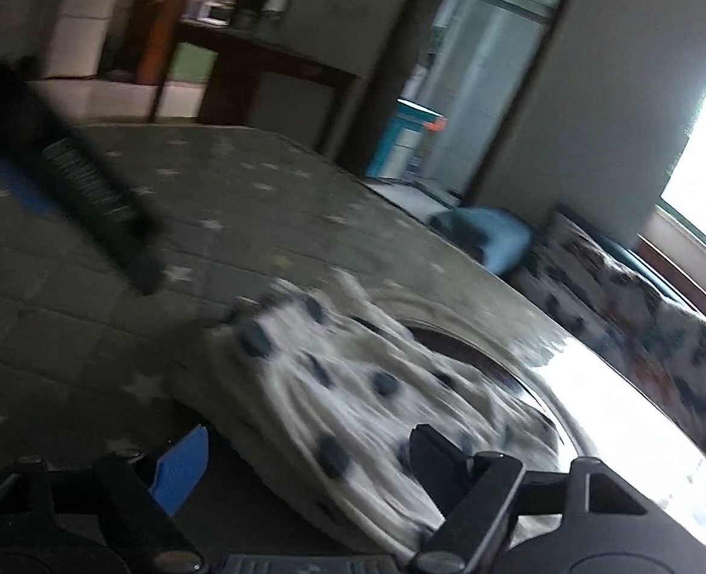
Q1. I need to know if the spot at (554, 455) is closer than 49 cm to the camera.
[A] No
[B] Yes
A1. B

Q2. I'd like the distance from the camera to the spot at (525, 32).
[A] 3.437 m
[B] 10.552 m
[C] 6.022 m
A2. A

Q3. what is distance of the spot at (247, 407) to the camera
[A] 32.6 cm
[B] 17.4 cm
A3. B

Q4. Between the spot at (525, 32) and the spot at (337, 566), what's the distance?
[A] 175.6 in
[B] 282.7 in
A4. A

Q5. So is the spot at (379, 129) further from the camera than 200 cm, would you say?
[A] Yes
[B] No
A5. A

